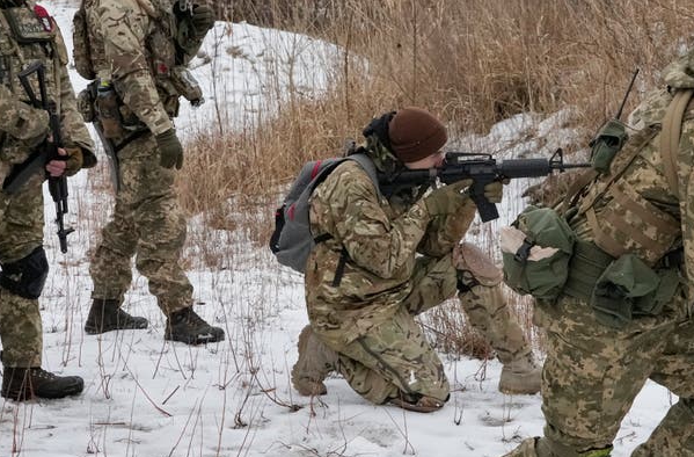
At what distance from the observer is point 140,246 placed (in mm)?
5492

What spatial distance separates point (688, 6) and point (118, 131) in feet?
12.9

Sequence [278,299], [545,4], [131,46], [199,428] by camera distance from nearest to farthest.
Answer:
[199,428] → [131,46] → [278,299] → [545,4]

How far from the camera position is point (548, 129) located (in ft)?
24.8

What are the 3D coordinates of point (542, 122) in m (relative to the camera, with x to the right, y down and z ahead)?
(1.35, -0.73, 7.69)

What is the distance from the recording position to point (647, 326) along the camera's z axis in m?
2.94

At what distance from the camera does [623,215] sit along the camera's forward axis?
2.91 m

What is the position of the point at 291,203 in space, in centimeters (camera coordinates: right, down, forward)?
(-24, -11, 474)

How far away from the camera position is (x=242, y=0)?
1043 cm

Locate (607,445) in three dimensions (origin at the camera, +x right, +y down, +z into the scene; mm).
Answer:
(703, 585, 3044)

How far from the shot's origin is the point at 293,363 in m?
5.10

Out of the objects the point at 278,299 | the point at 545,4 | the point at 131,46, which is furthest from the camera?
the point at 545,4

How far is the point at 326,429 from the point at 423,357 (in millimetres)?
493

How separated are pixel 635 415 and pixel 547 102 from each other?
3721mm

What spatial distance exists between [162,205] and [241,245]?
199 cm

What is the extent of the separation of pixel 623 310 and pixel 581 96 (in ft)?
15.6

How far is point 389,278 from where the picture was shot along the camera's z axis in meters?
4.59

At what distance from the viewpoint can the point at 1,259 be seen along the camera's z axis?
451 centimetres

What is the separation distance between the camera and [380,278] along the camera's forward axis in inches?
180

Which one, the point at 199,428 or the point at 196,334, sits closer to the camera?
the point at 199,428

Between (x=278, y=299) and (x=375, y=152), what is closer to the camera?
(x=375, y=152)

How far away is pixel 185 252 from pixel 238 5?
351 centimetres

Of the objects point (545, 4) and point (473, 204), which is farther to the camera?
point (545, 4)
